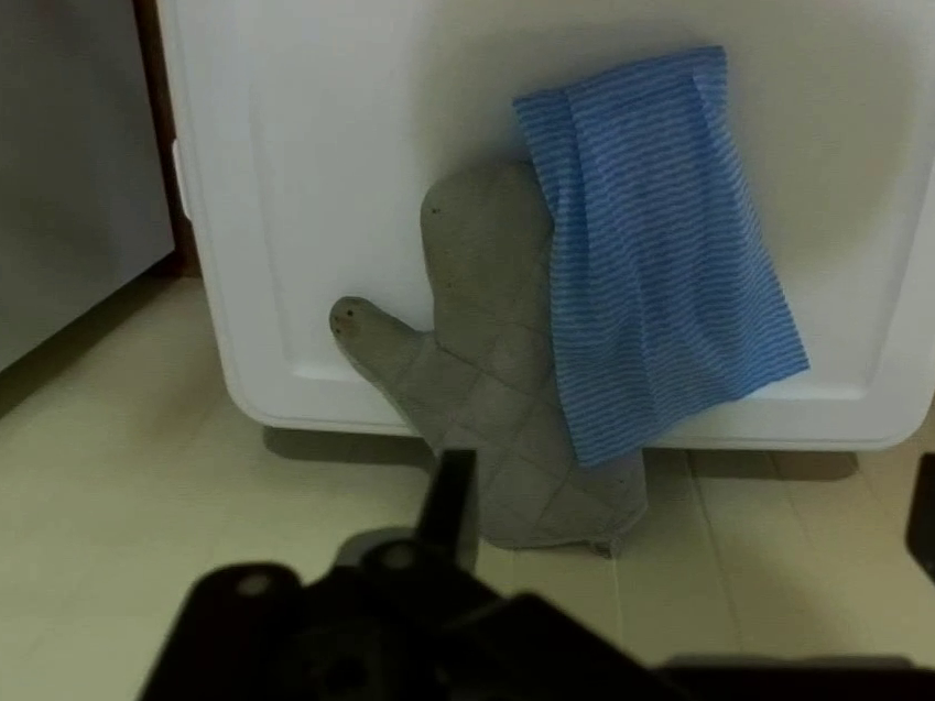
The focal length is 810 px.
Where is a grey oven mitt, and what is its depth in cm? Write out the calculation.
Pixel: (487, 364)
Edges: (420, 222), (546, 547)
Apparent span = sqrt((546 - 420)^2 + (547 - 222)^2) = 349 px
Physical span ≈ 27.3 cm
Distance from the camera = focal length * physical span / apparent span = 810 * 27.3 / 349 = 63.4 cm
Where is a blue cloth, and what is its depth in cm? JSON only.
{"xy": [662, 252], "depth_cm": 56.3}
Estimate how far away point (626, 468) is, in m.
0.629
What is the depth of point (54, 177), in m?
0.896
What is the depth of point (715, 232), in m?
0.565
